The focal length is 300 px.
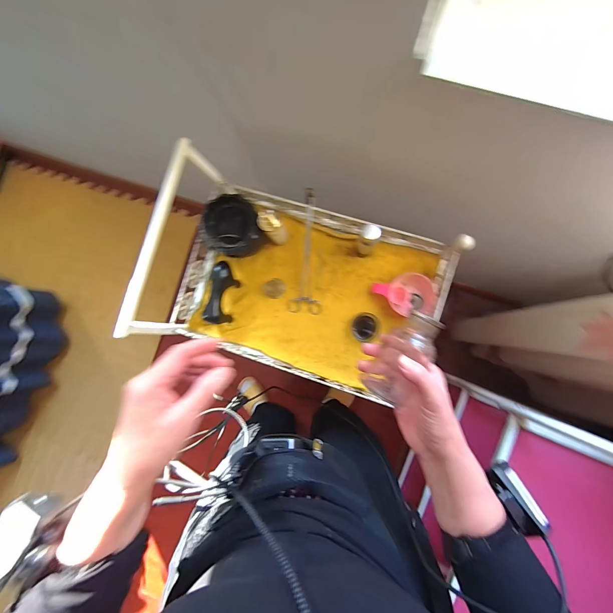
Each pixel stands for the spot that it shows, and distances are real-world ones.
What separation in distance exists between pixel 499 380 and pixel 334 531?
1.080 m

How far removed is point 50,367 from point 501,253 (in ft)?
5.598

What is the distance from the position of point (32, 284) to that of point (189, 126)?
3.205 ft

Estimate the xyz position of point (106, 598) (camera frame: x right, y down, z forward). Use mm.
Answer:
(-174, 254, 265)

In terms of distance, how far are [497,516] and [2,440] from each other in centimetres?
166.1

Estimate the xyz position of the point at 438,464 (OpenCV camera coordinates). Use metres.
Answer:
(0.141, 0.168, 0.325)

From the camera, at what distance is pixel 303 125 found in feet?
2.172

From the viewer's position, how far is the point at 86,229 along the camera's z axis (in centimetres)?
135.8

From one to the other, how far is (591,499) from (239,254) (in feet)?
2.759

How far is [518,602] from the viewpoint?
280 millimetres

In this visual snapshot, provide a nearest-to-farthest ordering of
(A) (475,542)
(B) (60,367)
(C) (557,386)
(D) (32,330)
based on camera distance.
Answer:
(A) (475,542), (C) (557,386), (D) (32,330), (B) (60,367)

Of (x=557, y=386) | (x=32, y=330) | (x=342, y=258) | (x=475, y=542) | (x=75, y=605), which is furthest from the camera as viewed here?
(x=32, y=330)

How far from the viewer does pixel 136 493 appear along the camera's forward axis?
258 millimetres

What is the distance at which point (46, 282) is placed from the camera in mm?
1349

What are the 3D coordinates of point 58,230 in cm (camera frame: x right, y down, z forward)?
(-110.0, -33.9, 135.1)

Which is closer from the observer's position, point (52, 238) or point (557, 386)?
point (557, 386)

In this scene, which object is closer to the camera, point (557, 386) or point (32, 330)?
point (557, 386)

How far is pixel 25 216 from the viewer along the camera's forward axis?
4.451ft

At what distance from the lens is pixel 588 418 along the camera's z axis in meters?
0.903

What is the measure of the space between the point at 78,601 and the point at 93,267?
143.5 cm

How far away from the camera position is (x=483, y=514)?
1.004 ft

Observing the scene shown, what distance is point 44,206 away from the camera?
1355 millimetres

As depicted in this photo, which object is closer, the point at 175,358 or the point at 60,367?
the point at 175,358
